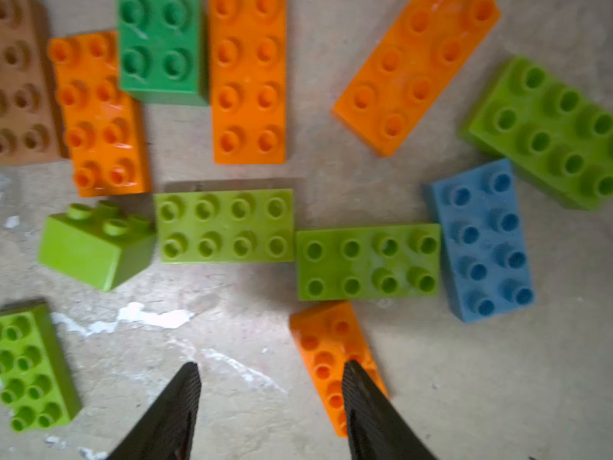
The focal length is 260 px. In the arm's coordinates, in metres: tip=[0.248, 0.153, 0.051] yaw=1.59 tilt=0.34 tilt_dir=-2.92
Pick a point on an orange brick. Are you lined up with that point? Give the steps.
Orange brick: pixel (328, 346)
Where the gripper would land: (276, 321)
Error right in the image ≈ 0.026 m
Error up in the image ≈ -0.004 m
Image right, in the arm's axes = (cos(yaw), sin(yaw)) = (cos(1.59), sin(1.59)) = (-0.019, 1.000)
Image up, in the arm's axes = (-sin(yaw), cos(yaw)) = (-1.000, -0.019)
Move = error right × image right + error up × image up = 0.026 × (-0.019, 1.000) + (-0.004) × (-1.000, -0.019) = (0.004, 0.026) m
Goal = tip + move = (0.248, 0.153) + (0.004, 0.026) = (0.252, 0.179) m
Distance to move = √(0.004² + 0.026²) = 0.026 m
Lined up (within 0.02 m)? 0.026 ≥ 0.02, so no
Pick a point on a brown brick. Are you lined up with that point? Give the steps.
Brown brick: pixel (8, 79)
Where the gripper would land: (276, 321)
Error right in the image ≈ -0.120 m
Error up in the image ≈ 0.109 m
Image right, in the arm's axes = (cos(yaw), sin(yaw)) = (cos(1.59), sin(1.59)) = (-0.019, 1.000)
Image up, in the arm's axes = (-sin(yaw), cos(yaw)) = (-1.000, -0.019)
Move = error right × image right + error up × image up = -0.120 × (-0.019, 1.000) + 0.109 × (-1.000, -0.019) = (-0.107, -0.122) m
Goal = tip + move = (0.248, 0.153) + (-0.107, -0.122) = (0.141, 0.031) m
Distance to move = √((-0.107)² + (-0.122)²) = 0.162 m
Lined up (within 0.02 m)? 0.162 ≥ 0.02, so no
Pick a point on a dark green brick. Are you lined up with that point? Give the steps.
Dark green brick: pixel (161, 48)
Where the gripper would land: (276, 321)
Error right in the image ≈ -0.044 m
Error up in the image ≈ 0.114 m
Image right, in the arm's axes = (cos(yaw), sin(yaw)) = (cos(1.59), sin(1.59)) = (-0.019, 1.000)
Image up, in the arm's axes = (-sin(yaw), cos(yaw)) = (-1.000, -0.019)
Move = error right × image right + error up × image up = -0.044 × (-0.019, 1.000) + 0.114 × (-1.000, -0.019) = (-0.113, -0.046) m
Goal = tip + move = (0.248, 0.153) + (-0.113, -0.046) = (0.135, 0.107) m
Distance to move = √((-0.113)² + (-0.046)²) = 0.122 m
Lined up (within 0.02 m)? 0.122 ≥ 0.02, so no
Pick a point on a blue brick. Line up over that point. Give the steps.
Blue brick: pixel (481, 242)
Where the gripper would land: (276, 321)
Error right in the image ≈ 0.091 m
Error up in the image ≈ 0.042 m
Image right, in the arm's axes = (cos(yaw), sin(yaw)) = (cos(1.59), sin(1.59)) = (-0.019, 1.000)
Image up, in the arm's axes = (-sin(yaw), cos(yaw)) = (-1.000, -0.019)
Move = error right × image right + error up × image up = 0.091 × (-0.019, 1.000) + 0.042 × (-1.000, -0.019) = (-0.044, 0.090) m
Goal = tip + move = (0.248, 0.153) + (-0.044, 0.090) = (0.204, 0.243) m
Distance to move = √((-0.044)² + 0.090²) = 0.100 m
Lined up before moving (within 0.02 m)? 0.100 ≥ 0.02, so no
